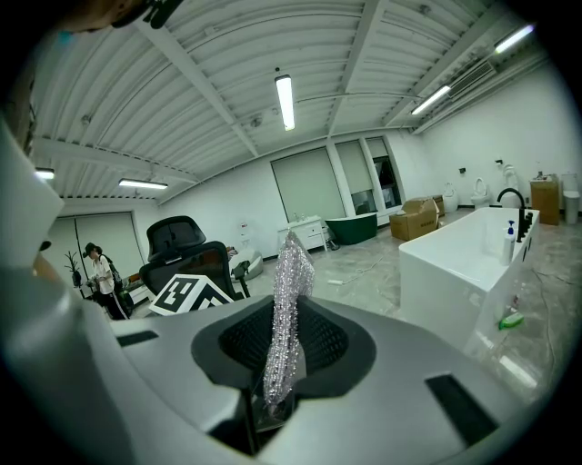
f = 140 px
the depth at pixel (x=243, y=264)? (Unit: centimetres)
Roughly 291 centimetres
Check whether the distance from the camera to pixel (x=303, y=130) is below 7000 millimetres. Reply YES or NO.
YES
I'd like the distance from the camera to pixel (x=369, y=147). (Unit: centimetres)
Roughly 323 centimetres
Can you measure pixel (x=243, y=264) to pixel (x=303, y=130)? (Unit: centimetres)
Roughly 345 centimetres
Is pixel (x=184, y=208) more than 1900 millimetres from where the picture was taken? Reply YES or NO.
YES
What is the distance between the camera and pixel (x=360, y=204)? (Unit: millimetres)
Roughly 3521 millimetres
